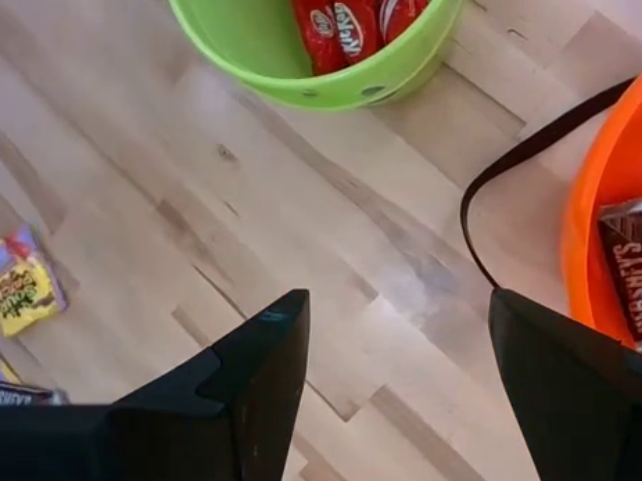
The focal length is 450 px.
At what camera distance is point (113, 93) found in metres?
0.381

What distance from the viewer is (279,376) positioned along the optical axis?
80mm

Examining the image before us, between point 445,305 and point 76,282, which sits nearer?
point 445,305

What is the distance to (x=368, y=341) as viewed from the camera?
31.3 cm

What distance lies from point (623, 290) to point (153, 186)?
337 mm

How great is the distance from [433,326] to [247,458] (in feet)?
0.807

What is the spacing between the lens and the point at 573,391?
0.068 m

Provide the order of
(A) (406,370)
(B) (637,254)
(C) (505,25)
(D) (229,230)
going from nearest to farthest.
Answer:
1. (B) (637,254)
2. (C) (505,25)
3. (A) (406,370)
4. (D) (229,230)

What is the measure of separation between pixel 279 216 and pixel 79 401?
248 millimetres

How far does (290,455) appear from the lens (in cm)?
33.9

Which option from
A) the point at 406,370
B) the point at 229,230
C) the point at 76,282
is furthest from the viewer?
the point at 76,282

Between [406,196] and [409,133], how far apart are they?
0.041 m

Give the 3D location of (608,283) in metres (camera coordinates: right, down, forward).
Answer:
(0.167, 0.025, 0.246)

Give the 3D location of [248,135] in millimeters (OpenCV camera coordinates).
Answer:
(-52, -77, 338)

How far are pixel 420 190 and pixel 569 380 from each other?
9.16 inches

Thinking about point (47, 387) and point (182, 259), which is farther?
point (47, 387)

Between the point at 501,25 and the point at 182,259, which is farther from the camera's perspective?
the point at 182,259

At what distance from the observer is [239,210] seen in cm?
34.4

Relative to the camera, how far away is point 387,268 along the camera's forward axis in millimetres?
305

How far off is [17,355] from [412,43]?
43.9 cm

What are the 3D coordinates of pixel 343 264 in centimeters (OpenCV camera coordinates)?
(1.6, 1.6, 31.6)

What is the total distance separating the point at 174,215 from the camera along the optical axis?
14.38 inches

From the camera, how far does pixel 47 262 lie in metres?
0.415
